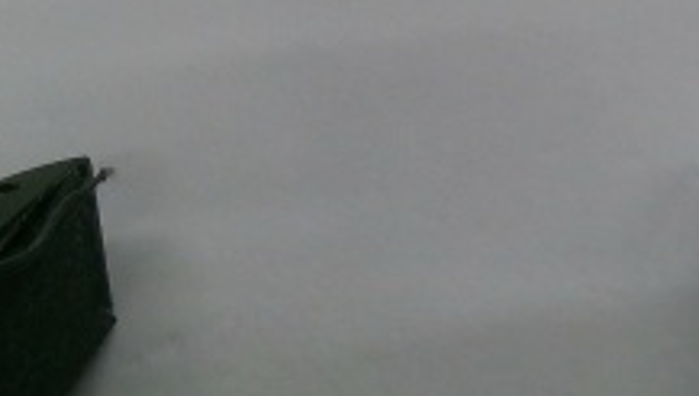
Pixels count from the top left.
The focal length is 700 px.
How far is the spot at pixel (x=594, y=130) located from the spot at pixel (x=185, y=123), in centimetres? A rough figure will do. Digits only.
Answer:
8
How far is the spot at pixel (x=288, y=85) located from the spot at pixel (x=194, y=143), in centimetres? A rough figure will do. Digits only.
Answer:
2
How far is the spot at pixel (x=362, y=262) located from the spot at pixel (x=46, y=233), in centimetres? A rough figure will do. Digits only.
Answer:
6
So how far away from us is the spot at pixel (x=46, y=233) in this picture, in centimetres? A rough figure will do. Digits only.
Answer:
9
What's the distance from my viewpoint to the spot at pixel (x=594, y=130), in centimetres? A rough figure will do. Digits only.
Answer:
14
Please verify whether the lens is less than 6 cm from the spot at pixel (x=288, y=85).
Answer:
No.
